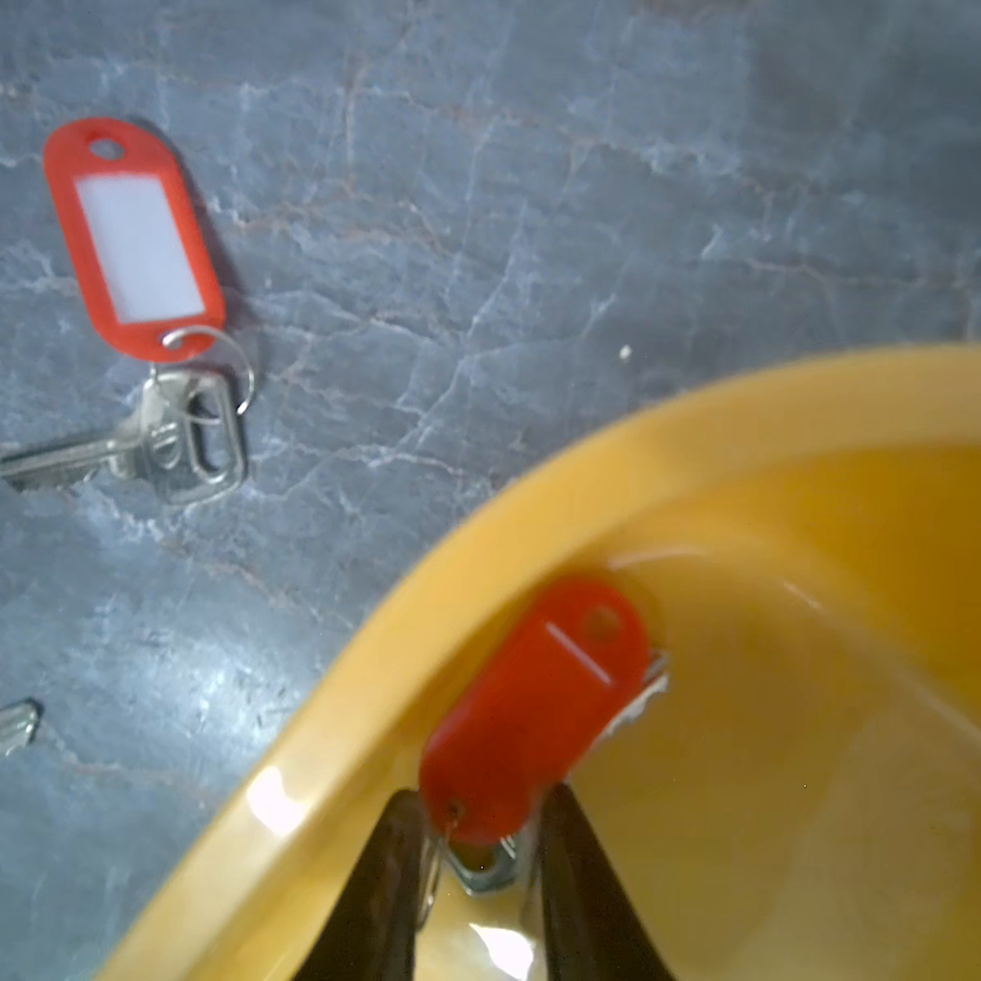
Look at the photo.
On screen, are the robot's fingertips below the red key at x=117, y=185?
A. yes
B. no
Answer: A.
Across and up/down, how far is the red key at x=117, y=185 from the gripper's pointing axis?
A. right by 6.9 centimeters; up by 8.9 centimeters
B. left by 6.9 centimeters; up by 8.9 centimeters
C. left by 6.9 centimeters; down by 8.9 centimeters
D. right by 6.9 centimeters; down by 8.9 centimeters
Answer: B.
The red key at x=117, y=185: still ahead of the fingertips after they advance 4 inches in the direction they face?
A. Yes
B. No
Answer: B.
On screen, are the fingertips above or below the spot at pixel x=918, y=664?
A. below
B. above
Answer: A.
